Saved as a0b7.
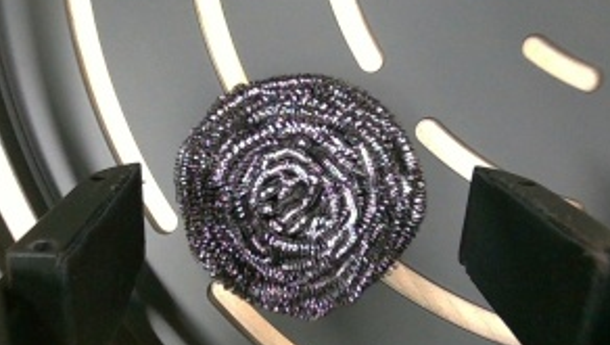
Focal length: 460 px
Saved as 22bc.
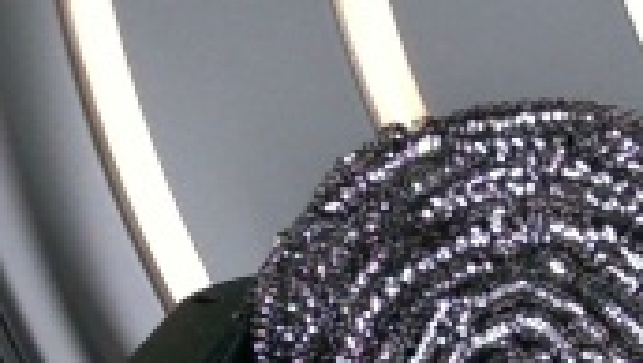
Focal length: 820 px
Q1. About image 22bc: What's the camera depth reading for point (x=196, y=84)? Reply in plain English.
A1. The camera sees point (x=196, y=84) at a depth of 5.1 inches.

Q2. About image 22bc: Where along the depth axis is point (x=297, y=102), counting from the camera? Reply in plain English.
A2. The distance from the camera to point (x=297, y=102) is 5.0 inches.

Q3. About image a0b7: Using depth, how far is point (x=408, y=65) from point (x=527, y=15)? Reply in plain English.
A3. Between point (x=408, y=65) and point (x=527, y=15), the distance is 1.5 inches.

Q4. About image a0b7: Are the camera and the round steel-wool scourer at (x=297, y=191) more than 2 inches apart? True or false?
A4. True

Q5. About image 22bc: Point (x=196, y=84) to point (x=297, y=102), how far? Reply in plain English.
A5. The distance from point (x=196, y=84) to point (x=297, y=102) is 0.6 inches.

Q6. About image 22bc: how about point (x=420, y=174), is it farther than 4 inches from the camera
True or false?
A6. False

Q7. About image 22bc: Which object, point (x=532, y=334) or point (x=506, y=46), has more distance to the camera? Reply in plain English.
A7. Out of point (x=532, y=334) and point (x=506, y=46), the one further from the camera is point (x=506, y=46).

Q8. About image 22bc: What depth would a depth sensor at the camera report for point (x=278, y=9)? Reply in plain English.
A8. The camera depth at point (x=278, y=9) is 5.0 inches.

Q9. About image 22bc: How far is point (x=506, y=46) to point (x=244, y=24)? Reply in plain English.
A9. Between point (x=506, y=46) and point (x=244, y=24), the distance is 1.5 inches.

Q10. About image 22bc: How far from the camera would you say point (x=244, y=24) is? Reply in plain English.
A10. The camera depth at point (x=244, y=24) is 5.0 inches.

